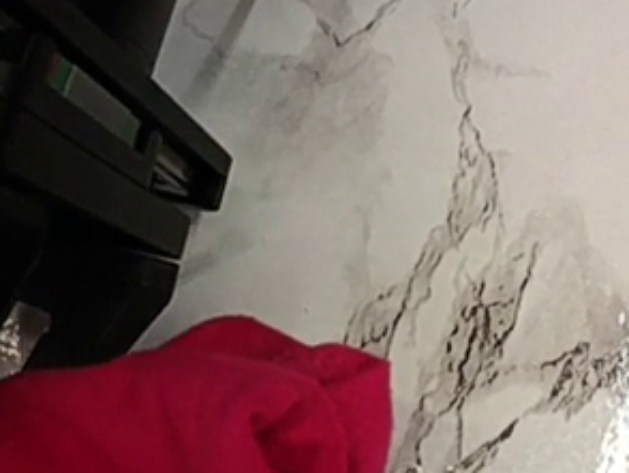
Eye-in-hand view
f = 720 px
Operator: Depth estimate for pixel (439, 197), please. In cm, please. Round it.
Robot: About 18cm.
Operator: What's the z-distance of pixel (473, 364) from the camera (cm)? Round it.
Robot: Its depth is about 17cm.
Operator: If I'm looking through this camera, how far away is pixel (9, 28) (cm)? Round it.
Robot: 9cm.
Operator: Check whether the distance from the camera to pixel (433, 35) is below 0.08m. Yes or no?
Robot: No.
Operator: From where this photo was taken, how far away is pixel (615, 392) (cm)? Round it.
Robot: Looks like 16cm.
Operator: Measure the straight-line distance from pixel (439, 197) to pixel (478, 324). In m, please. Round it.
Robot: It comes to 0.03m.
